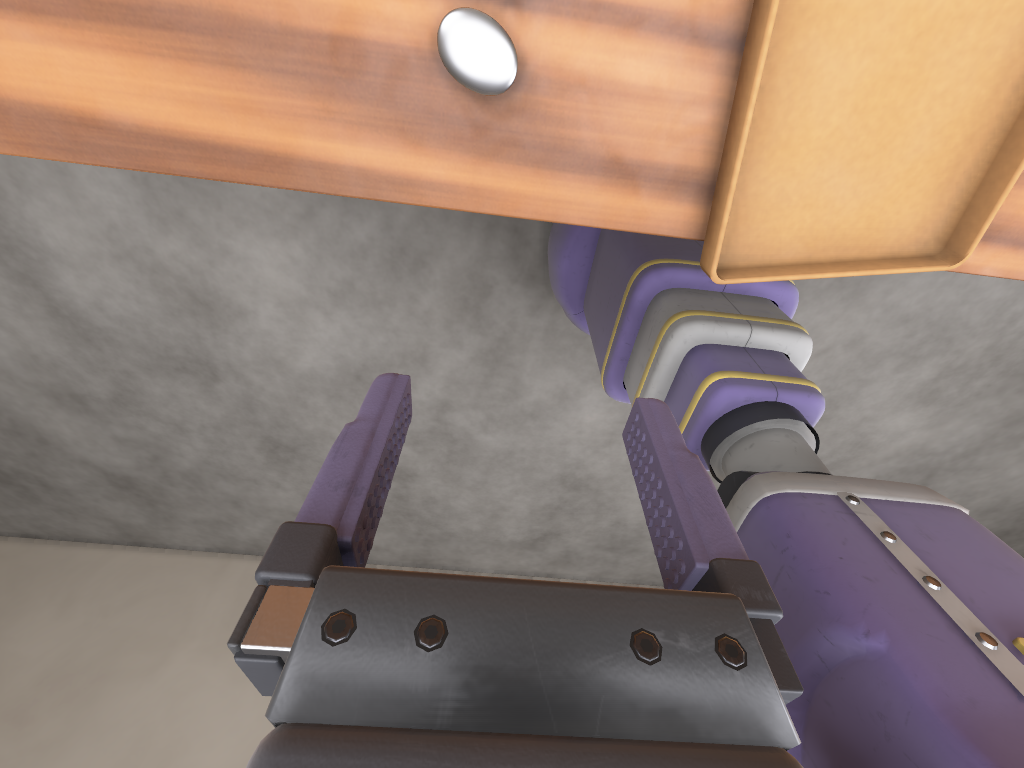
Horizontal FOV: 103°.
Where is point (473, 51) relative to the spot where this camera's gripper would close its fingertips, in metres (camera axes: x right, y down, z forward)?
(-0.023, -0.176, 0.077)

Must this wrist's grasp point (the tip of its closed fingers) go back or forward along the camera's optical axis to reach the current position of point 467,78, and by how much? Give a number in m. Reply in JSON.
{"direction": "forward", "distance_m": 0.085}

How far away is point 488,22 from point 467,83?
0.027 metres

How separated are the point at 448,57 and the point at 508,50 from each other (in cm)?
3.1

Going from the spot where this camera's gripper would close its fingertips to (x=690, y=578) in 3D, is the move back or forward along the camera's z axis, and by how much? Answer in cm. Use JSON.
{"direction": "back", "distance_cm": 4.4}

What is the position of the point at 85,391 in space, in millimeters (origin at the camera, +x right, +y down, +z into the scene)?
(-1474, 26, 1414)

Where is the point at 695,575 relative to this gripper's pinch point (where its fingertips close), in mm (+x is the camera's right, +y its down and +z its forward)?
(35, 33, -45)

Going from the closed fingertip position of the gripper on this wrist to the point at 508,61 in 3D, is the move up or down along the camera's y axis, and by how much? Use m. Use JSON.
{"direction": "up", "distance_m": 0.173}

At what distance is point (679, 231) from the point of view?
27.5cm

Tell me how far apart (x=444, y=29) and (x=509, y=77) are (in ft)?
0.123

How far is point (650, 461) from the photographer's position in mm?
110

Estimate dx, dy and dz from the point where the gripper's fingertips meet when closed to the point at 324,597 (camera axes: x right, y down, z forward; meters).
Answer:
(-0.031, 0.025, -0.069)

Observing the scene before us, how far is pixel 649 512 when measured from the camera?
10.9 centimetres

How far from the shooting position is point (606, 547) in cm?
194.0

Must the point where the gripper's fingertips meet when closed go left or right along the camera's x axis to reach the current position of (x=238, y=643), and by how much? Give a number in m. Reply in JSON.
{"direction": "left", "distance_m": 0.045}

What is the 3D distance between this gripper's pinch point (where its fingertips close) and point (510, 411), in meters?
1.307

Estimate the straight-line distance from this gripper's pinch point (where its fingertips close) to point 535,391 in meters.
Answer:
1.250

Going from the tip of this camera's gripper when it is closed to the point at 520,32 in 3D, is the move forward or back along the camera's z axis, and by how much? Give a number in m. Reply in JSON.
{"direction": "forward", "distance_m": 0.085}

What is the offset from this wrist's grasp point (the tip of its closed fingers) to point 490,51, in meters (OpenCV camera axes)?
(-0.014, -0.176, 0.077)

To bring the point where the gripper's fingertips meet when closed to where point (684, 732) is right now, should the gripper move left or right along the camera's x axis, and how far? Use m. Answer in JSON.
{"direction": "right", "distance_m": 0.019}
